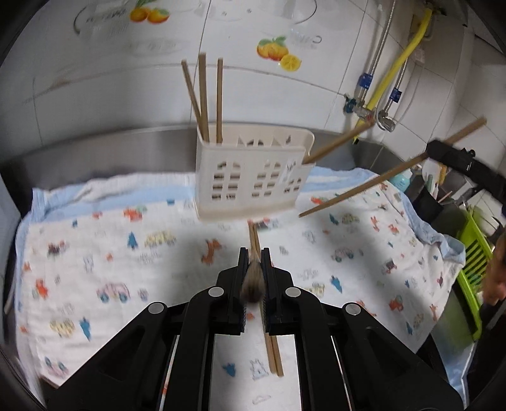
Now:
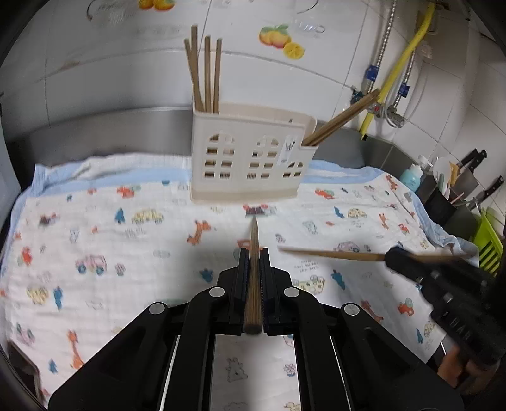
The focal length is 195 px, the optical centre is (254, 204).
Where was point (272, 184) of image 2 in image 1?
[273, 199]
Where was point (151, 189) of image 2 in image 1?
[158, 210]
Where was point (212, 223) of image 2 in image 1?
[221, 241]
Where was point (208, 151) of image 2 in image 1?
[215, 177]
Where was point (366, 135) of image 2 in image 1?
[357, 139]
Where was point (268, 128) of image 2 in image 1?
[272, 153]
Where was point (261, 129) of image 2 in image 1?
[266, 155]
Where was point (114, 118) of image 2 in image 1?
[113, 139]
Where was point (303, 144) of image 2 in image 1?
[302, 163]
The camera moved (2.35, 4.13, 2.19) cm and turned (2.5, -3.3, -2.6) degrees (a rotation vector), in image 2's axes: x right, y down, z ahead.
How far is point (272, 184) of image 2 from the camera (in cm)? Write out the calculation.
Match in image 1: (273, 199)
Lens distortion: small
With the camera's turn undone = (273, 199) rotated by (-2.5, 3.3, 2.6) degrees = (284, 209)
Parallax in y = 209 - 184 = 25 px
Pixels from centre = 209 - 204 = 5 px
Depth = (focal length * move down - pixels from centre * move ahead) / parallax = (195 * 4.13 - 5 * 2.19) / 25 = (805.35 - 10.95) / 25 = 794.4 / 25 = 31.8 cm
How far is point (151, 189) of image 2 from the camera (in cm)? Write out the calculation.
Match in image 1: (158, 210)
Lens distortion: too large to triangulate
Depth by eye ≈ 29.3 cm
